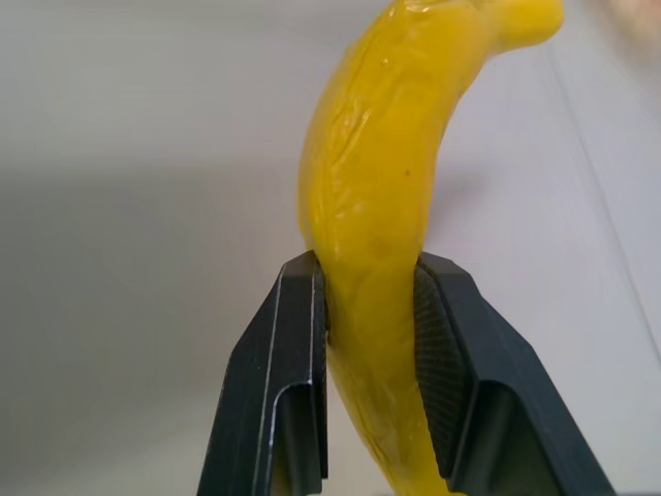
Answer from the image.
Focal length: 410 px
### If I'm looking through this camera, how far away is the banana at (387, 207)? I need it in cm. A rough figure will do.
8 cm

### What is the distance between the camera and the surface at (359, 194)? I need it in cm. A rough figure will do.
8 cm

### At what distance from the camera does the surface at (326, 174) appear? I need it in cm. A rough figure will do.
8 cm

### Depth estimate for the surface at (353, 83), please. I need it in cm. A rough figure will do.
8 cm

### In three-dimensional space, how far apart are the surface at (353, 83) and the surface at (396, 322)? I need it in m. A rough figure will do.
0.05 m

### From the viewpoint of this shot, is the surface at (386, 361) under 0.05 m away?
no

